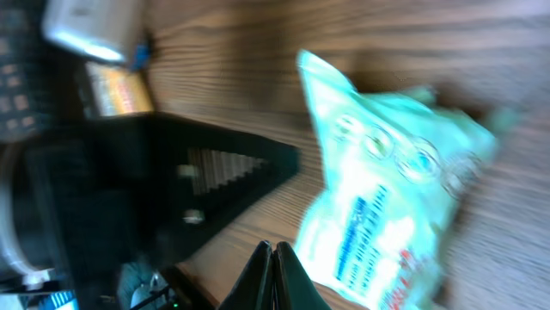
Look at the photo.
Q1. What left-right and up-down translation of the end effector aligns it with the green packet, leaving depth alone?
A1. right 2.0 inches, up 1.2 inches

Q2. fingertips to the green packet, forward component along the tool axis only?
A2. 0.9 inches

